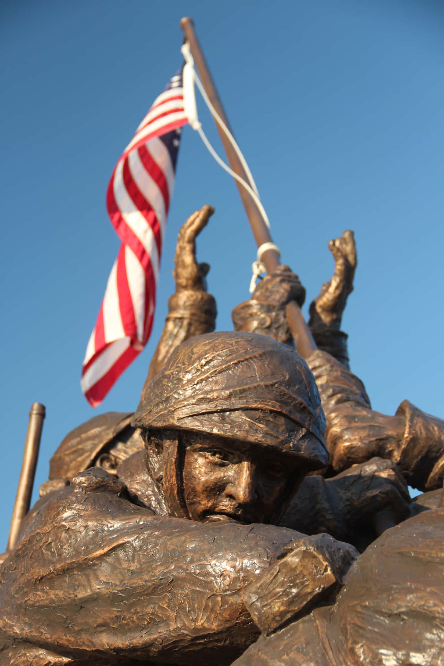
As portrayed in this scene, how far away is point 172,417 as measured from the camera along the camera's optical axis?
2297 mm

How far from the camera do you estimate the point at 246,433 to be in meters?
2.16

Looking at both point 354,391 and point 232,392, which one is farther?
point 354,391

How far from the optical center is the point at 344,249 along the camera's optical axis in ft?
18.5

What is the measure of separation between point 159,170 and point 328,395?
16.3ft

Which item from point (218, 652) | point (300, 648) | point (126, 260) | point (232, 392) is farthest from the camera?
point (126, 260)

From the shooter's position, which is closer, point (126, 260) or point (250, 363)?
point (250, 363)

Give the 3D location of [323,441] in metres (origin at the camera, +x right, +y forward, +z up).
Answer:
(0.34, 2.35, -0.37)

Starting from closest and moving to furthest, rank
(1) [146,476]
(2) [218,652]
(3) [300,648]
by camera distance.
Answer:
1. (3) [300,648]
2. (2) [218,652]
3. (1) [146,476]

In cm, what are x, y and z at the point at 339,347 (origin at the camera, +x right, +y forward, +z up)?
(90, 529, -11)

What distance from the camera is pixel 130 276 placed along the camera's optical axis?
7266mm

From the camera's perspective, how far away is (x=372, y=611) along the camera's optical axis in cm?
141

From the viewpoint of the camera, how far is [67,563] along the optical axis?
6.61 feet

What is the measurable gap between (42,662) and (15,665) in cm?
11

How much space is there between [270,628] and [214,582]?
0.77ft

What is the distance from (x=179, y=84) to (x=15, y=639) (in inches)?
292

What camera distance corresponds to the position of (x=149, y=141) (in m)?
7.96

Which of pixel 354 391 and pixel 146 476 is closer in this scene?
pixel 146 476

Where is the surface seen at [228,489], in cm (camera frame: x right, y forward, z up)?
(2, 224, -51)

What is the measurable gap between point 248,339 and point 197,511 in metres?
0.62

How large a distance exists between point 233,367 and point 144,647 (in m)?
0.91

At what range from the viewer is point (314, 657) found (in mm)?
1410

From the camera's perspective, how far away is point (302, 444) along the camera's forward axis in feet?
7.32
